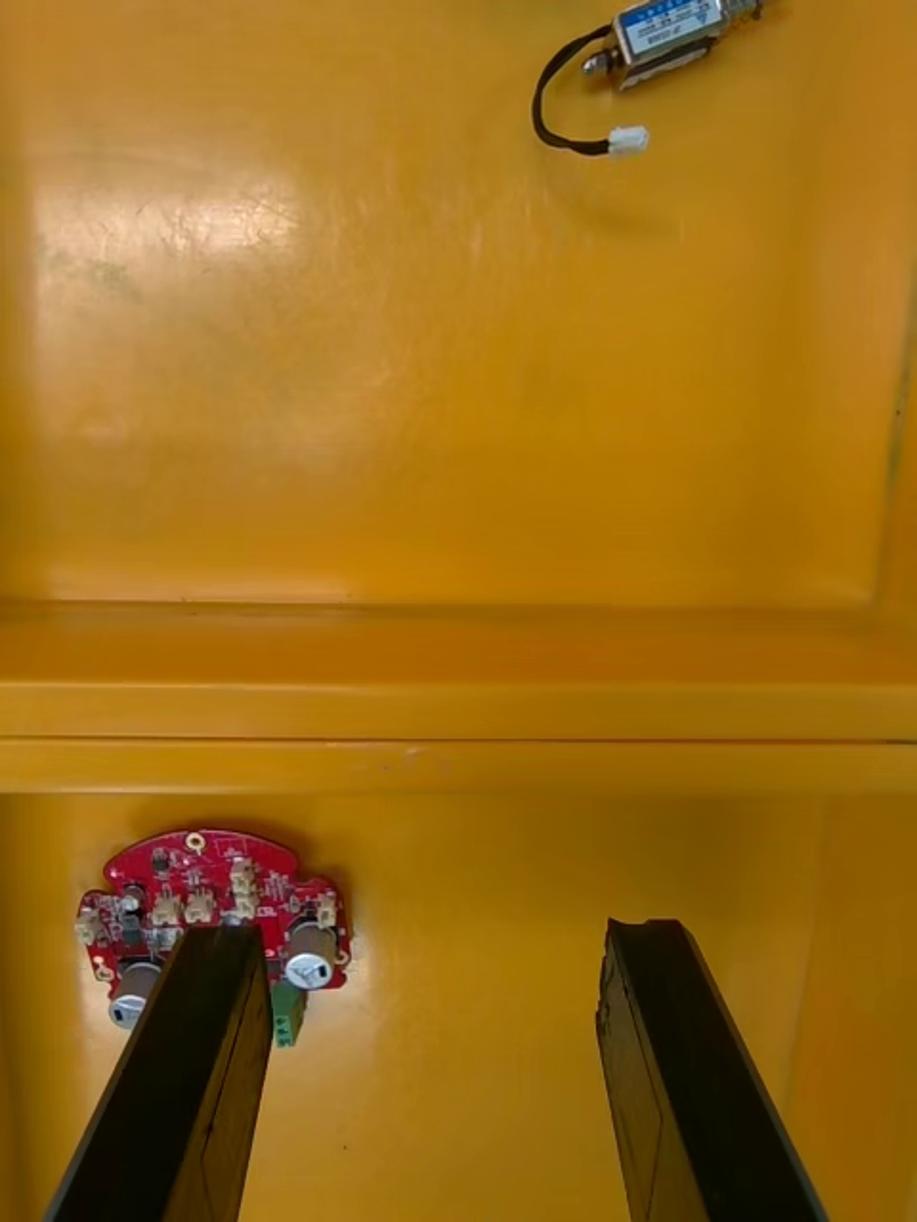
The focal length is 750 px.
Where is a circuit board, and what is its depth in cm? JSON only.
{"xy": [151, 898], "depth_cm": 25.2}
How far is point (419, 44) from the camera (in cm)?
21.4
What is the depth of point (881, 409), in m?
0.241
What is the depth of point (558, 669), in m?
0.201
